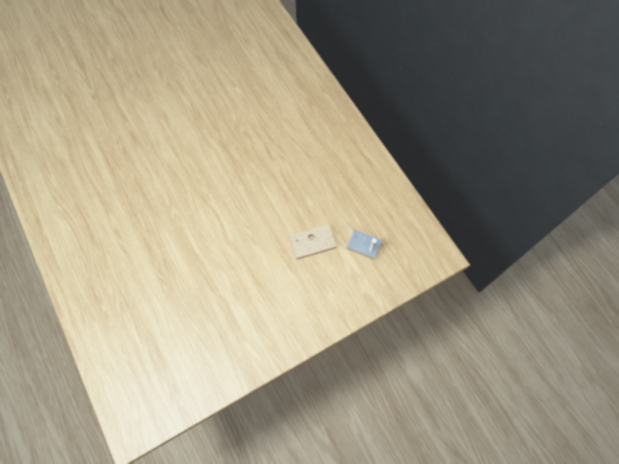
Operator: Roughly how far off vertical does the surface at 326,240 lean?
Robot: Around 90°
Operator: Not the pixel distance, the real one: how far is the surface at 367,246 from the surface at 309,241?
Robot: Around 13.7 centimeters
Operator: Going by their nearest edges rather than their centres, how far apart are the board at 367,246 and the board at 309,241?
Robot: Around 2.3 centimeters
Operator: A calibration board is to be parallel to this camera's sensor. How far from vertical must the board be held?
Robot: Around 68°
